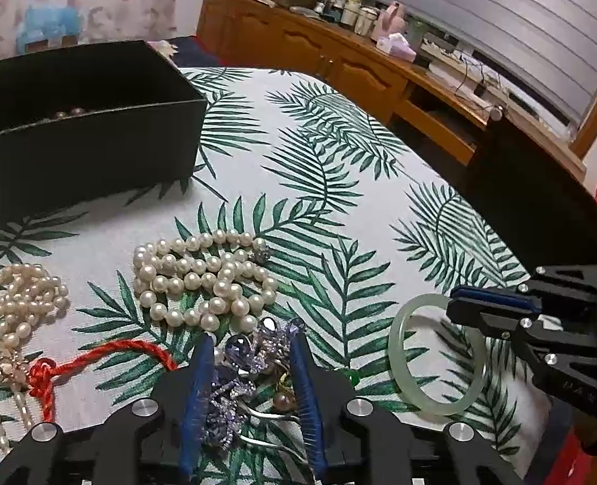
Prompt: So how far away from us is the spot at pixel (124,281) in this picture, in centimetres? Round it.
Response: 14 centimetres

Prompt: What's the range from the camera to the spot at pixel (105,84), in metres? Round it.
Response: 0.22 metres

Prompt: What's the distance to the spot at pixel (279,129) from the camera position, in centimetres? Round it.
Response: 29 centimetres

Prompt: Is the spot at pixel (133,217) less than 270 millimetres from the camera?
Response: yes

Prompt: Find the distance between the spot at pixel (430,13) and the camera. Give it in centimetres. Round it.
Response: 136 centimetres

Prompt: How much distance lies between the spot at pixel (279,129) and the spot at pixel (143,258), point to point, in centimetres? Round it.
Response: 19 centimetres

